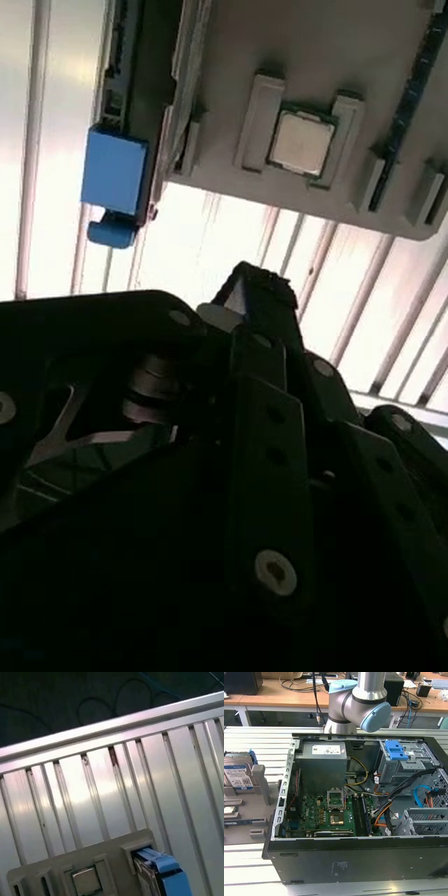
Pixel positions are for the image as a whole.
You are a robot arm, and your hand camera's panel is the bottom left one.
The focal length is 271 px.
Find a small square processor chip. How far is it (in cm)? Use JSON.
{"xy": [86, 883], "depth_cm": 35.6}
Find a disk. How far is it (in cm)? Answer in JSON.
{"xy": [153, 883], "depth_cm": 23.6}
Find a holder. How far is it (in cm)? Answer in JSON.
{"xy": [34, 876], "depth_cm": 36.2}
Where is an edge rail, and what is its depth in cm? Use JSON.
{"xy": [93, 735], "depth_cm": 38.2}
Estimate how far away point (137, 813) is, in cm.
38.0
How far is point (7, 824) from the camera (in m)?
0.373
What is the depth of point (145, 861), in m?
0.259
